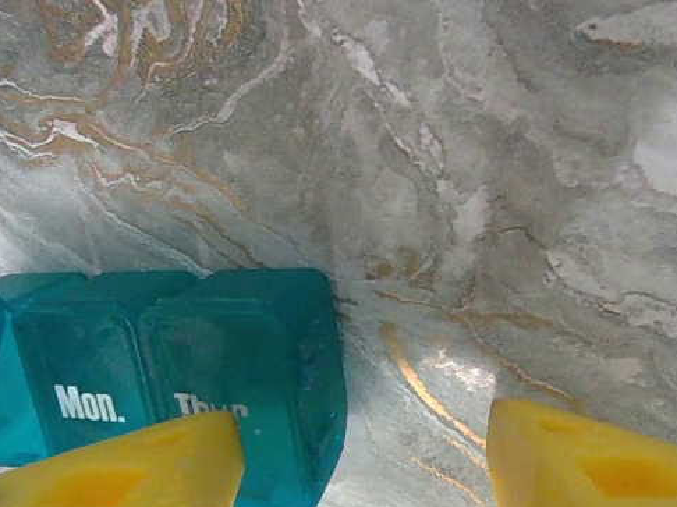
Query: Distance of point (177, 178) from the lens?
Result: 10.9 cm
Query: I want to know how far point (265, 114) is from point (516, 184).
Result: 4.6 cm
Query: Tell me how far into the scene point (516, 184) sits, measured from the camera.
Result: 8.7 cm
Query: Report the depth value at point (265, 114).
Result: 9.8 cm
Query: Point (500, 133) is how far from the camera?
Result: 8.5 cm
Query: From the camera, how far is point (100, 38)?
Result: 10.5 cm
